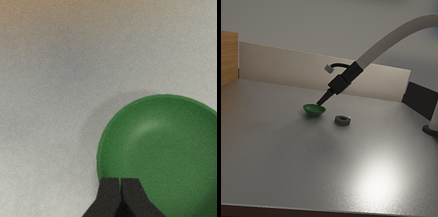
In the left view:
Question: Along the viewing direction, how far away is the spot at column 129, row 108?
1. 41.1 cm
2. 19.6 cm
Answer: 2

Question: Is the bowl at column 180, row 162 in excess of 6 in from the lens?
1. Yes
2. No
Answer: 1

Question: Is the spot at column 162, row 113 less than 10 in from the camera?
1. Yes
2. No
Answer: 1

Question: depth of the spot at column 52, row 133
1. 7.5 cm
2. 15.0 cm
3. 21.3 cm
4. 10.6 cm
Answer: 3

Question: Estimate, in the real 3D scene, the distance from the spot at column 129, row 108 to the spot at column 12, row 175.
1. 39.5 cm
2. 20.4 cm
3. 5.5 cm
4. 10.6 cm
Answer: 4

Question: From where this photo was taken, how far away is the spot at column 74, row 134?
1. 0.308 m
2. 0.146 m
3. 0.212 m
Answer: 3

